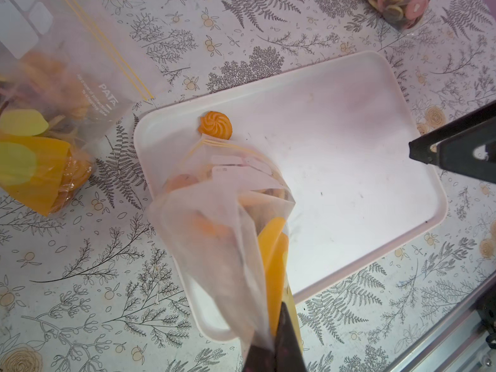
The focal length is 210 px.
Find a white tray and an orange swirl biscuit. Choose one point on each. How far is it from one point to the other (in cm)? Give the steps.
White tray: pixel (325, 116), depth ~ 30.8 cm
Orange swirl biscuit: pixel (215, 125), depth ~ 26.6 cm
Offset across the image ~ 14.9 cm
Depth offset = 30.8 - 26.6 = 4.2 cm
Straight-line distance = sqrt(offset across the image**2 + depth offset**2) = sqrt(14.9**2 + 4.2**2) = 15.5 cm
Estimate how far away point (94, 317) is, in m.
0.228
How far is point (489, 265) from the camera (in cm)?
32.7
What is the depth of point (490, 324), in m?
0.304
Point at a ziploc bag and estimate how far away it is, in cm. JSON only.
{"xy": [46, 87], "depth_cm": 18.6}
